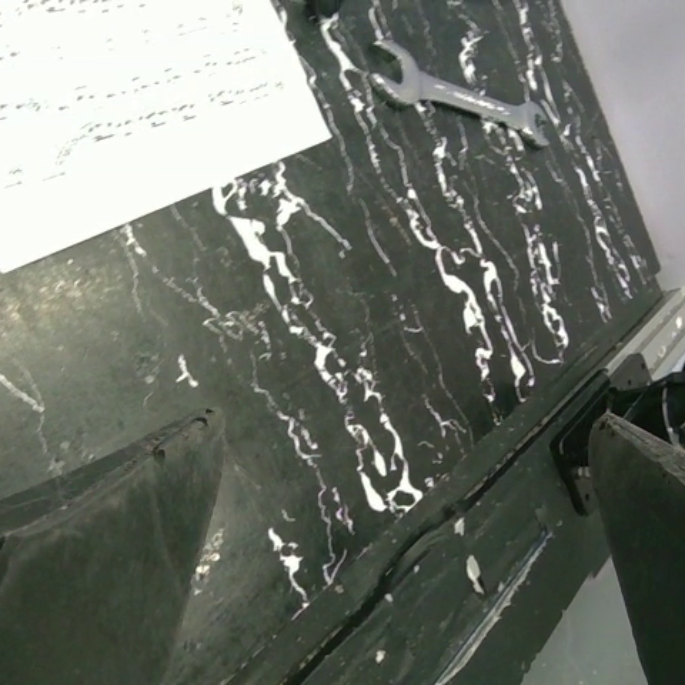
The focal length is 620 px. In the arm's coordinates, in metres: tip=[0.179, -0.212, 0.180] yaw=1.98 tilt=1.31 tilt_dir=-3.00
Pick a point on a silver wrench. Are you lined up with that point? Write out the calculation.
Silver wrench: pixel (418, 86)
Going straight down, the gripper lands at: (126, 475)
Offset right in the image ~ 0.163 m
Offset up in the image ~ 0.296 m
Image right, in the arm's axes = (cos(yaw), sin(yaw)) = (cos(1.98), sin(1.98)) = (-0.398, 0.917)
Image up, in the arm's axes = (-sin(yaw), cos(yaw)) = (-0.917, -0.398)
Move = offset right * image right + offset up * image up = 0.163 * (-0.398, 0.917) + 0.296 * (-0.917, -0.398) = (-0.336, 0.032) m
Goal = tip + move = (0.179, -0.212) + (-0.336, 0.032) = (-0.157, -0.180) m
Length of the move = sqrt((-0.336)**2 + 0.032**2) = 0.338 m
Lined up (within 0.02 m)? 0.338 >= 0.02, so no
